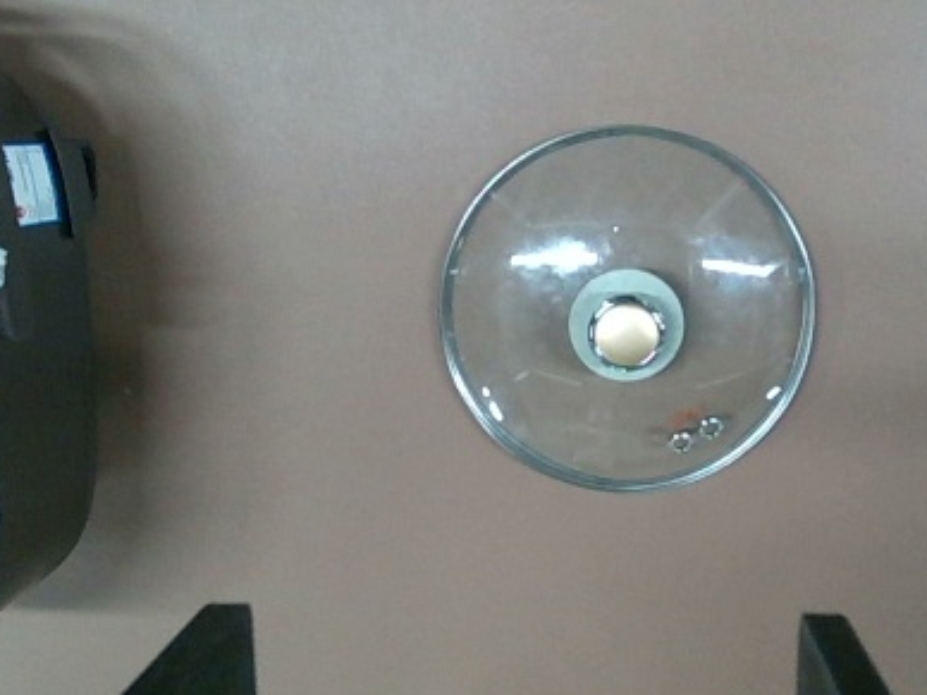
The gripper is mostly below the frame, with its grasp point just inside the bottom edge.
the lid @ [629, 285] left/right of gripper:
right
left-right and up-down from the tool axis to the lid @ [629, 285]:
36 millimeters right / 44 millimeters up
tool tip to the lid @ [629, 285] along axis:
399 millimeters
